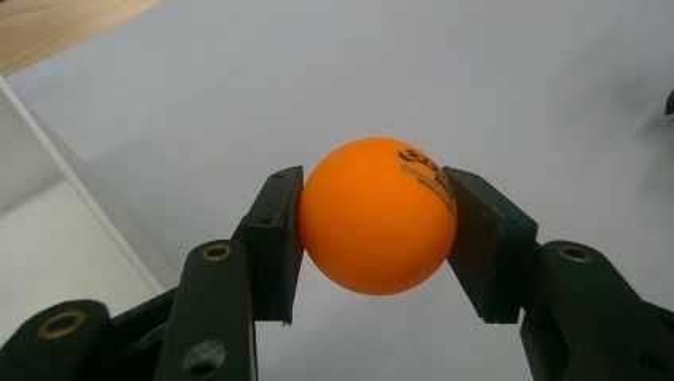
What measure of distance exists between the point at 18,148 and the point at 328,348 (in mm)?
211

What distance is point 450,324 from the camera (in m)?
0.215

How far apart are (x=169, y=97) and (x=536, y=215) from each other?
28.8 centimetres

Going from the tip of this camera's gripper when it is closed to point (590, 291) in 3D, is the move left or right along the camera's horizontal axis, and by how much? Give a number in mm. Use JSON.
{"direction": "right", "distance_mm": 34}

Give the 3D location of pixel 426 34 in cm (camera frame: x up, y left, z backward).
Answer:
(14.4, -8.2, -31.5)

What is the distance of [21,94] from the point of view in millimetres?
252

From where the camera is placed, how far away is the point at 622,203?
265 mm

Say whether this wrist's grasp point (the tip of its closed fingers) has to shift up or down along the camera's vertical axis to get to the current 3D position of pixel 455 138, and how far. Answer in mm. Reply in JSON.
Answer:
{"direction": "up", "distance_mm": 43}

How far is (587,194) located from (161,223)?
31.1 cm

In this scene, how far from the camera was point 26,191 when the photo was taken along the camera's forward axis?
213mm

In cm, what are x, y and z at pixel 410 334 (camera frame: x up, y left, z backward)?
(-8.8, -4.5, -21.0)

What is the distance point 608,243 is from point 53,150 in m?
0.330

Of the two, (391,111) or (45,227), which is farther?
(391,111)

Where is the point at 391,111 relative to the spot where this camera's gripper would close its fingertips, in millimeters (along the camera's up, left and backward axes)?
(65, -34, -164)

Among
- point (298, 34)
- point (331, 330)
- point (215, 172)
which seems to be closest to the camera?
point (331, 330)

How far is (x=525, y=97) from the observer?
0.980ft

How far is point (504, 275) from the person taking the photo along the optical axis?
76 millimetres

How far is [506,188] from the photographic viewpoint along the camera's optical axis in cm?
25.9

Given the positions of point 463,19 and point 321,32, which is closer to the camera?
point 321,32

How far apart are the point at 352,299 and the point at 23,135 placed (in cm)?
21.0

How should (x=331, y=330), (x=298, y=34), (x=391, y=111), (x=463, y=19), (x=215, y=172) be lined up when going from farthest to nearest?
(x=463, y=19) → (x=298, y=34) → (x=391, y=111) → (x=215, y=172) → (x=331, y=330)

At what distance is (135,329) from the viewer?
6.4 centimetres

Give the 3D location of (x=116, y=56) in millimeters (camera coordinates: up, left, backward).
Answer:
(107, 175, -271)

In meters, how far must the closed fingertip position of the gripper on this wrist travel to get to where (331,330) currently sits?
0.126

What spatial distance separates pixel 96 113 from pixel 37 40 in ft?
0.371

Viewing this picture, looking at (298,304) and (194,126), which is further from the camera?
(194,126)

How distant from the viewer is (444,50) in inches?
12.20
